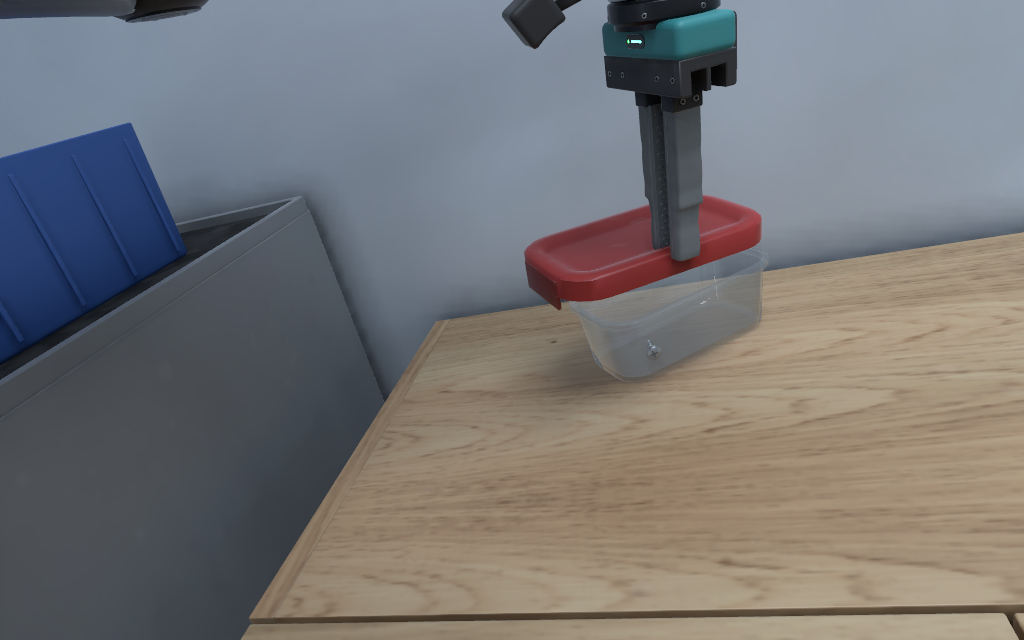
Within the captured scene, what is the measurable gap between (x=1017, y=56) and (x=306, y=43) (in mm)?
636

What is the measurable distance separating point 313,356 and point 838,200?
54.1 centimetres

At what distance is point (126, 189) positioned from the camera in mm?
567

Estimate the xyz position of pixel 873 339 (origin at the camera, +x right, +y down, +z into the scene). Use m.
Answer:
(0.275, 0.015, 0.501)

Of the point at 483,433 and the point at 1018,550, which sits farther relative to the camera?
the point at 483,433

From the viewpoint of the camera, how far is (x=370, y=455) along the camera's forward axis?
0.53m

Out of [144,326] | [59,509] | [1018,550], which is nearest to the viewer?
[1018,550]

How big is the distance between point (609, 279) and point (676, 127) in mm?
102

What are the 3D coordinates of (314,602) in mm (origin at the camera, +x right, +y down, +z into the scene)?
(-120, 171, 400)

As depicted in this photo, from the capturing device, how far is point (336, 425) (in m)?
0.71

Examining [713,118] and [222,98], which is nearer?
[713,118]

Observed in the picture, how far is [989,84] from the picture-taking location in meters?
0.56

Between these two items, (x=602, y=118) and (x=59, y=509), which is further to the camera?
(x=602, y=118)

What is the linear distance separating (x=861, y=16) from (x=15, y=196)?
2.221ft

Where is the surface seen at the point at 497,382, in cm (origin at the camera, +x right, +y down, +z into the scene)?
(-1.3, 5.6, 58.8)

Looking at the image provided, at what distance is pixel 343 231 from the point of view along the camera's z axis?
2.435ft

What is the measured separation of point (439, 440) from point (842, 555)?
0.30 metres

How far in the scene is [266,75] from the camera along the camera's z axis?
2.222 feet

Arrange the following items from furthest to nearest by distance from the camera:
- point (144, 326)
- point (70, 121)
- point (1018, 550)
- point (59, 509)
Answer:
point (70, 121) → point (144, 326) → point (59, 509) → point (1018, 550)

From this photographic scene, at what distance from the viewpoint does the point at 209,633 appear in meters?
0.50

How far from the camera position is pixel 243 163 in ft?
2.39

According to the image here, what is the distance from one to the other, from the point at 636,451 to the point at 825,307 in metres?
0.23

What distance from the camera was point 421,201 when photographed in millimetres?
708
